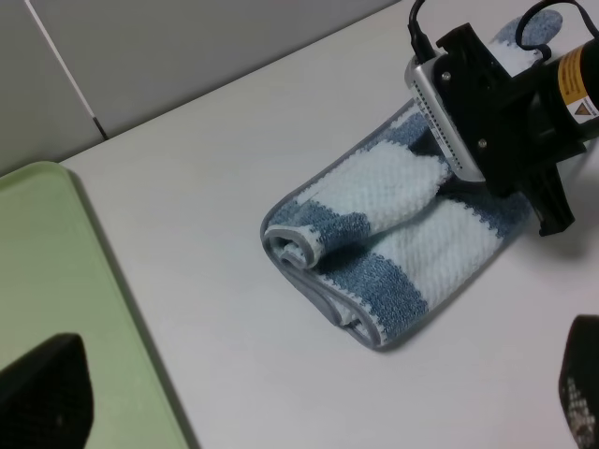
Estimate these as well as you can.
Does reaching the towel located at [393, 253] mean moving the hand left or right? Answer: Easy: right.
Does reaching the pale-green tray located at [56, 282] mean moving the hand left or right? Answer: Easy: left.
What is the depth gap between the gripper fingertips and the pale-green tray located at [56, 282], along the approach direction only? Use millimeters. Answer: Close to 339mm.
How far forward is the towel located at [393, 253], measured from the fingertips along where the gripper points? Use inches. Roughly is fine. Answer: Looks like 12in.
